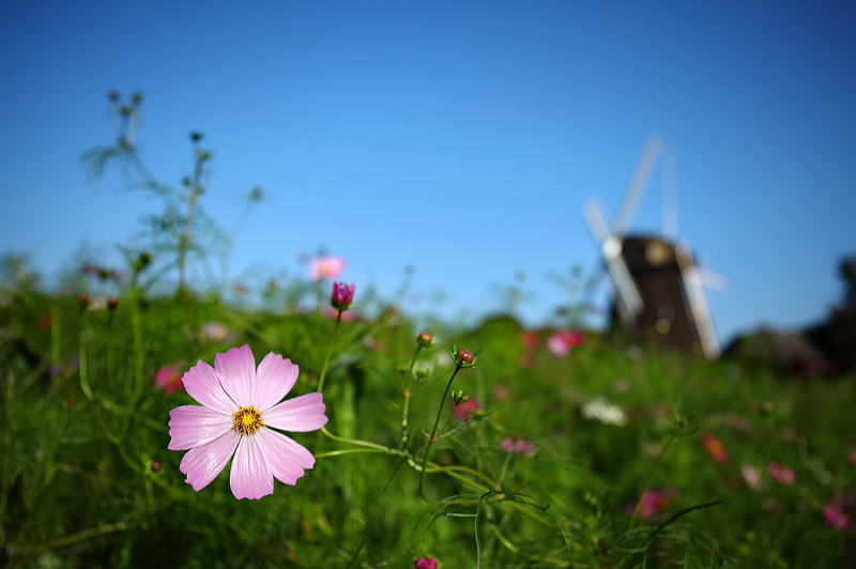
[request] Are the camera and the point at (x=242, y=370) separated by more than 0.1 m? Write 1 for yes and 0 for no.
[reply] 1
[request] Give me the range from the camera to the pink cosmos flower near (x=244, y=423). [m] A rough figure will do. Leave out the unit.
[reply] 0.33
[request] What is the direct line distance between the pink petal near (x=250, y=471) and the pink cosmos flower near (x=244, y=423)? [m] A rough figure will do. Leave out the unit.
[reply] 0.02
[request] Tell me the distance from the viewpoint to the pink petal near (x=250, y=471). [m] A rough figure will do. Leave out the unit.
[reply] 0.32
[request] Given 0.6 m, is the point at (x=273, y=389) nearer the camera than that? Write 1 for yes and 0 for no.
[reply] 1
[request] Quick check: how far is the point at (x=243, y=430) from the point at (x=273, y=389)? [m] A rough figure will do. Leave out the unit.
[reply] 0.02
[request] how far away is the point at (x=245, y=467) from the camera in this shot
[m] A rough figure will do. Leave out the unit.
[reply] 0.32
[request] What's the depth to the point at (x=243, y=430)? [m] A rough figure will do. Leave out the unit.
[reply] 0.33
